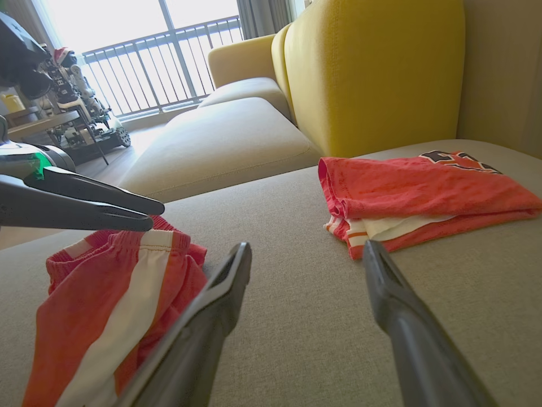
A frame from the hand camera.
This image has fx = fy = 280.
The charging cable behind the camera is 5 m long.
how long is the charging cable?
The charging cable is 5 m long.

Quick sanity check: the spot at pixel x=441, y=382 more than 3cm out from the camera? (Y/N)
Y.

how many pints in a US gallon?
8 pints

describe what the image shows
Robot grippers are over a beige couch with two red and white pieces of clothing on it, with a yellow cushion and a balcony window behind.

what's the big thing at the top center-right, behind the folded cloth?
a yellow couch cushion

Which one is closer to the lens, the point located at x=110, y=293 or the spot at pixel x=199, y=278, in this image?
The point located at x=110, y=293.

